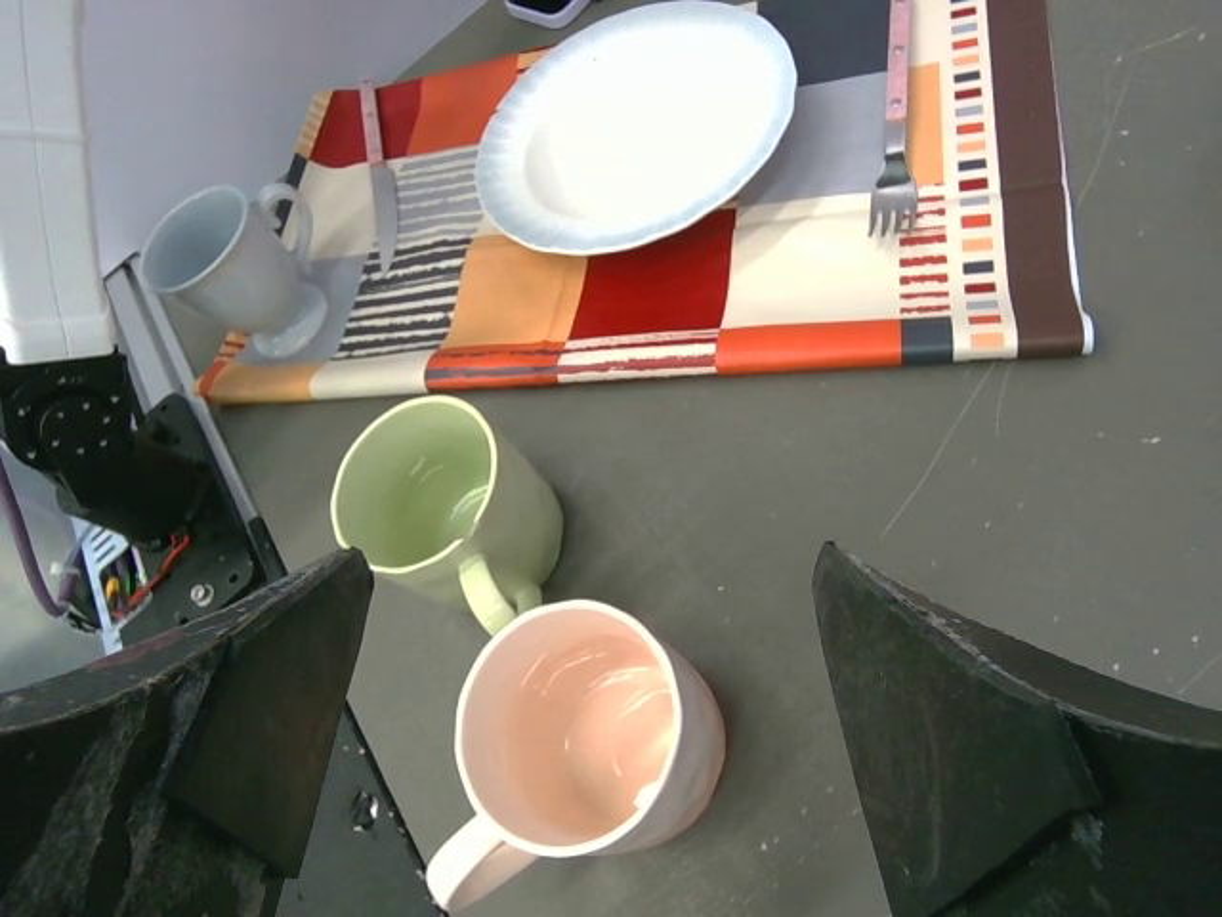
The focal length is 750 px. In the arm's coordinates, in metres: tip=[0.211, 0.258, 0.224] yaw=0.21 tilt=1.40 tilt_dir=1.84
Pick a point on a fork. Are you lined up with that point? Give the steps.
Fork: pixel (894, 115)
Going straight down, the gripper lands at: (759, 737)
Offset right in the image: about 0.116 m
Offset up in the image: about 0.332 m
Image right, in the arm's axes = (cos(yaw), sin(yaw)) = (cos(0.21), sin(0.21)) = (0.978, 0.208)
Image up, in the arm's axes = (-sin(yaw), cos(yaw)) = (-0.208, 0.978)
Move = offset right * image right + offset up * image up = 0.116 * (0.978, 0.208) + 0.332 * (-0.208, 0.978) = (0.044, 0.349) m
Target = tip + move = (0.211, 0.258) + (0.044, 0.349) = (0.255, 0.607) m
Length of the move = sqrt(0.044^2 + 0.349^2) = 0.352 m
Lined up (within 0.02 m)? 0.352 >= 0.02, so no
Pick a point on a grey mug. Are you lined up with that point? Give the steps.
Grey mug: pixel (220, 258)
Going straight down, the gripper lands at: (759, 737)
Offset right in the image: about -0.285 m
Offset up in the image: about 0.275 m
Image right, in the arm's axes = (cos(yaw), sin(yaw)) = (cos(0.21), sin(0.21)) = (0.978, 0.208)
Image up, in the arm's axes = (-sin(yaw), cos(yaw)) = (-0.208, 0.978)
Move = offset right * image right + offset up * image up = -0.285 * (0.978, 0.208) + 0.275 * (-0.208, 0.978) = (-0.336, 0.210) m
Target = tip + move = (0.211, 0.258) + (-0.336, 0.210) = (-0.125, 0.468) m
Length of the move = sqrt((-0.336)^2 + 0.210^2) = 0.396 m
Lined up (within 0.02 m)? 0.396 >= 0.02, so no
